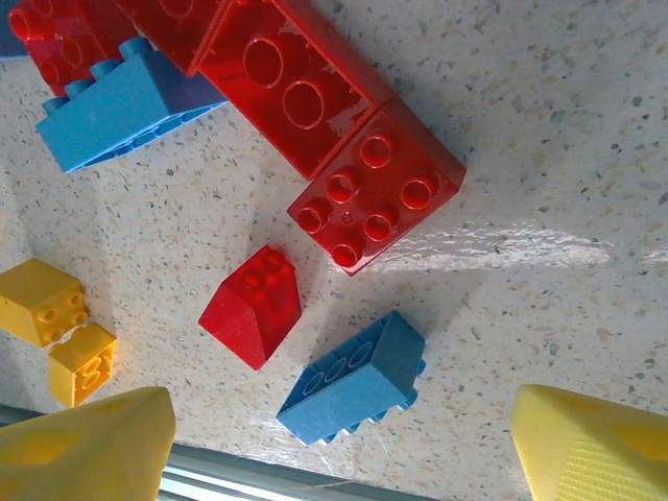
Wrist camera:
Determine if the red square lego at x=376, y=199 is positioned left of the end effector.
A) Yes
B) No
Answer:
B
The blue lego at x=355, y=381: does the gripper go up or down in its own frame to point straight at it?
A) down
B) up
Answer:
A
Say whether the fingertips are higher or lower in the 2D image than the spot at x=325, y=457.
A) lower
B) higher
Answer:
B
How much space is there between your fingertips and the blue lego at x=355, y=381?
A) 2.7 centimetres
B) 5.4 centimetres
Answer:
B
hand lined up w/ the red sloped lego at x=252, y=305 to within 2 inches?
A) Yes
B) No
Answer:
A
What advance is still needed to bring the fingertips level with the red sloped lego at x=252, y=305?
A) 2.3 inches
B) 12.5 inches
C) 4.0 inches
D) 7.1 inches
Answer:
A
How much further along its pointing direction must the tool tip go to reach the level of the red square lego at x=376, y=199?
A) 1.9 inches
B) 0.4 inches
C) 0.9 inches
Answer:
A
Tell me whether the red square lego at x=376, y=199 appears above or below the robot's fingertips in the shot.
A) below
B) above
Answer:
B
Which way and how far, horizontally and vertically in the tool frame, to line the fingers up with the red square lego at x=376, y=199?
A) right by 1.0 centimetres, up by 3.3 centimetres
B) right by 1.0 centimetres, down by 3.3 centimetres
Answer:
A
